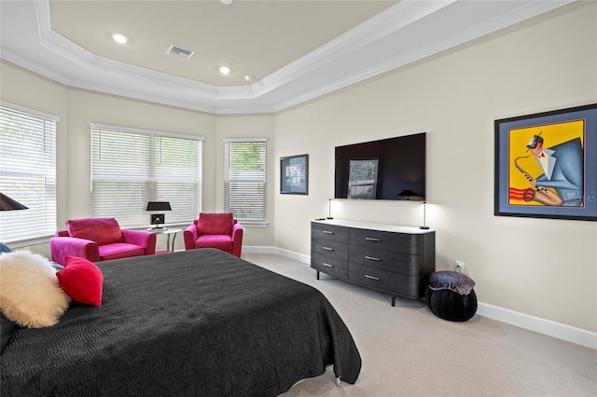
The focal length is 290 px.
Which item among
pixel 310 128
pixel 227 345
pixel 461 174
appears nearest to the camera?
pixel 227 345

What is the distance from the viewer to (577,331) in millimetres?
2461

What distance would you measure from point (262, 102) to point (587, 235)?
4.79 metres

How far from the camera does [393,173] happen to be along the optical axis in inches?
148

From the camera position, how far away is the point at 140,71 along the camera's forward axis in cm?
446

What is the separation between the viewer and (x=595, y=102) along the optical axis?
2.38 metres

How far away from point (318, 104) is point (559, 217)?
3516 mm

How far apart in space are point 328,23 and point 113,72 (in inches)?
127

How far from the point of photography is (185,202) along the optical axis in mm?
5613

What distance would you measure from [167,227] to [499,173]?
5070 millimetres

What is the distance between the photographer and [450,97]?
3264 millimetres

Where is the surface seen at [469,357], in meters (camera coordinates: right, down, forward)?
(1.33, 1.24, 2.26)

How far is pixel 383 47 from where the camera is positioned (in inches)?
134

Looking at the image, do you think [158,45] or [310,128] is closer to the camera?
[158,45]

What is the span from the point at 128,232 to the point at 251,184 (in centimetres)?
237

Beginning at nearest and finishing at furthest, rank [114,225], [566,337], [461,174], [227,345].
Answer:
[227,345] < [566,337] < [461,174] < [114,225]

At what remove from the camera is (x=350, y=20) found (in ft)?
10.4

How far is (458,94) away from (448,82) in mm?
199

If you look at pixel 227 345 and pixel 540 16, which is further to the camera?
pixel 540 16

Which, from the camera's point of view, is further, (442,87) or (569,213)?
(442,87)

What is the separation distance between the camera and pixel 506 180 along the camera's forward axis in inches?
112

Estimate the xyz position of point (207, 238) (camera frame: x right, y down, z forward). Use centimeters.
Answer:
(-148, 64, 472)

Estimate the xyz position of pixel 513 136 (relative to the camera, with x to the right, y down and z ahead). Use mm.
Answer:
(2073, -598, 2797)
